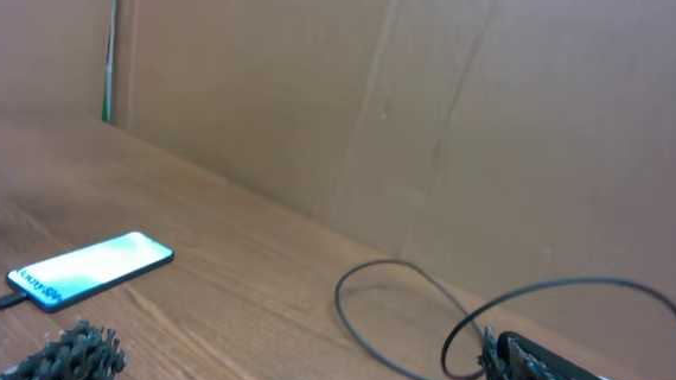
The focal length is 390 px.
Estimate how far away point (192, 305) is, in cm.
41.4
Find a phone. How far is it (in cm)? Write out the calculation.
Location: (69, 277)
Edges: (27, 293), (167, 247)
Size in pixels = sqrt((167 - 27)^2 + (293 - 247)^2) = 147 px
True size ≈ 15.4 cm
Distance = focal length * true size / size in pixels = 390 * 15.4 / 147 = 40.9 cm
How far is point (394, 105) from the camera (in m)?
0.617
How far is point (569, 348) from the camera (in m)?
0.523
